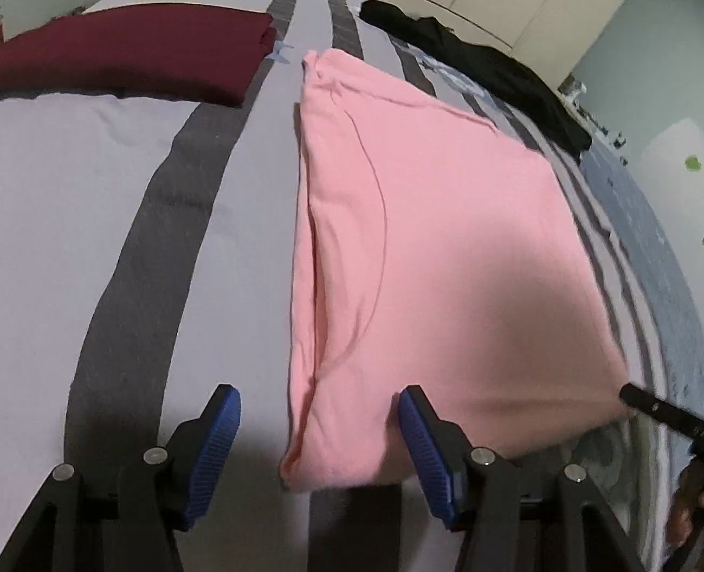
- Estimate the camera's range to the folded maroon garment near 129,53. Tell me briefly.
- Maybe 16.7 cm.
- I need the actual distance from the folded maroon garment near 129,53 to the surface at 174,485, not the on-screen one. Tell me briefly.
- roughly 28.6 cm
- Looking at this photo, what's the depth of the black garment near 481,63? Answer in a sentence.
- Its depth is about 49.6 cm.
